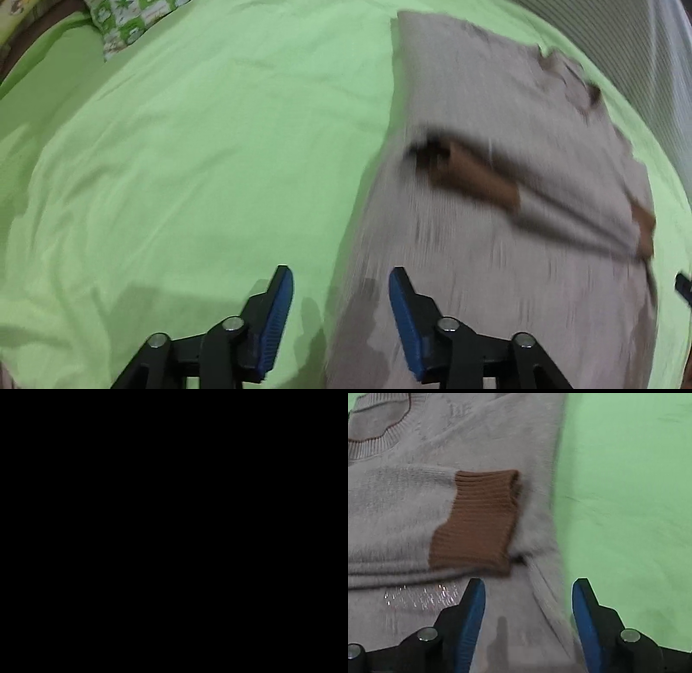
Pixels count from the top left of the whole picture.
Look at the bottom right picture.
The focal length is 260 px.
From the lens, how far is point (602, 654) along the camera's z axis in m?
0.073

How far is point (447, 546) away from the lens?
18.8 centimetres

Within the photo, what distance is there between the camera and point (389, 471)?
0.755 ft

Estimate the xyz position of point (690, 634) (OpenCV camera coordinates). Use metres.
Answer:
(0.107, 0.066, 0.132)

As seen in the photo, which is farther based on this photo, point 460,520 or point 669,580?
point 460,520

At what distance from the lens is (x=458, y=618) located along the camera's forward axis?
0.296 ft

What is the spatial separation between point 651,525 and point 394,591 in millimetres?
202

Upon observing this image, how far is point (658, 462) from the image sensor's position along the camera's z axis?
0.171m

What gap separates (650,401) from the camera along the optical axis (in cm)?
18.5

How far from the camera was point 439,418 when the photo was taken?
23.0 cm

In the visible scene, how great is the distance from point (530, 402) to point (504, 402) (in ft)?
0.081

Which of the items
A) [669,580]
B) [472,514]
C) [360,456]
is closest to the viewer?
[669,580]

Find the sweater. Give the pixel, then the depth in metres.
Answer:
(411, 509), 0.211 metres

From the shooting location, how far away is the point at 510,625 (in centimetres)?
16.4

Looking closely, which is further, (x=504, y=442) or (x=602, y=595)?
(x=504, y=442)

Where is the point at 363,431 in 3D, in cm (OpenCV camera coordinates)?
(-19.0, -11.8, 25.9)

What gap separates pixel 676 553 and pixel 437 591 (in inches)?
6.69

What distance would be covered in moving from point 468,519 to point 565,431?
0.339 feet
